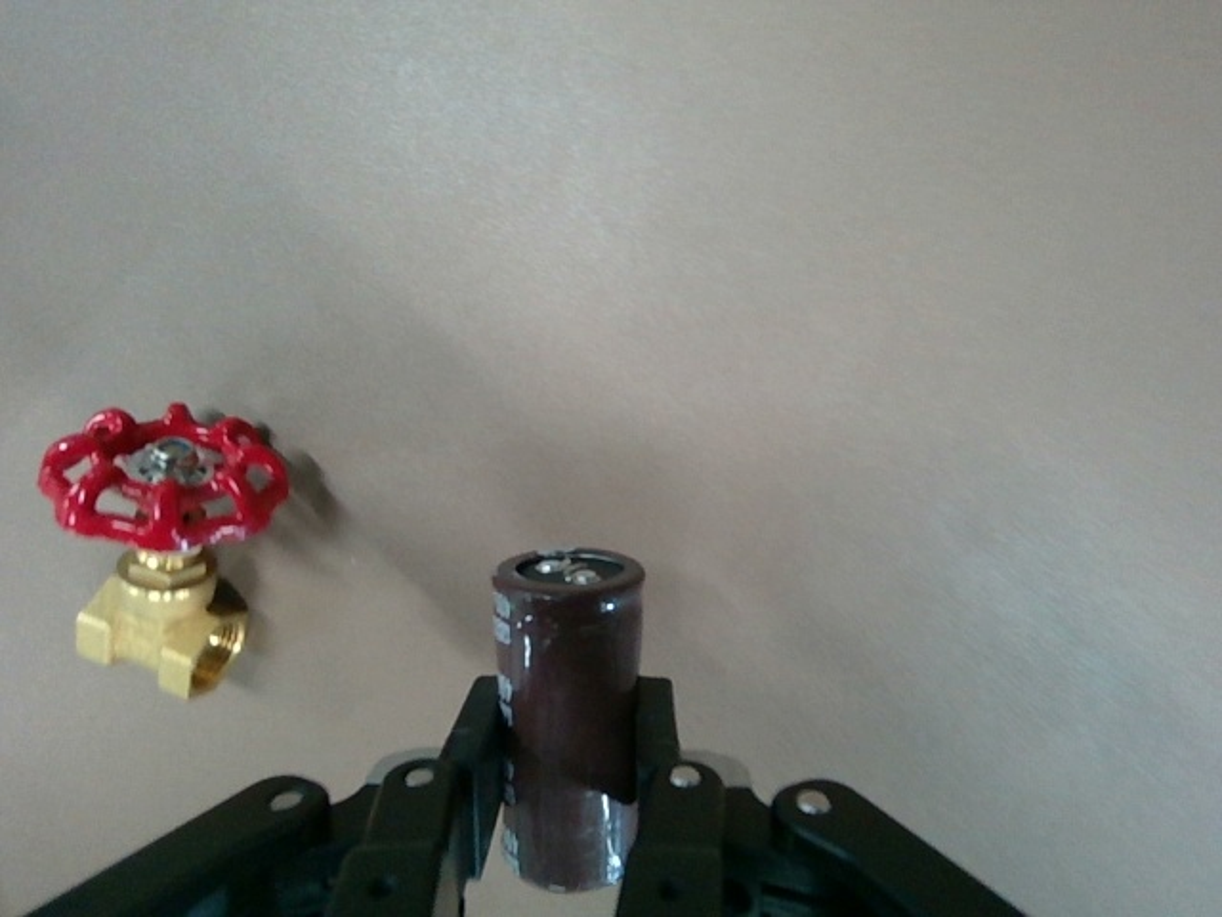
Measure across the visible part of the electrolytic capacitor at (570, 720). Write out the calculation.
Actual size ~ 2.5 cm
Edge pixels: (503, 720), (634, 720)
Size in pixels = 634 - 503 = 131 px
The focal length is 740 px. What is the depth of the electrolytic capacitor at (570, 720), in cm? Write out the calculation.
Depth = focal length * actual size / size in pixels = 740 * 2.5 / 131 = 14.1 cm
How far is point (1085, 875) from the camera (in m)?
0.20
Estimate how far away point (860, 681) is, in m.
0.20
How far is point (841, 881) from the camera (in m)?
0.10
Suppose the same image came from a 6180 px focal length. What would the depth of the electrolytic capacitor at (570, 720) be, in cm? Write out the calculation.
Depth = focal length * actual size / size in pixels = 6180 * 2.5 / 131 = 117.9 cm
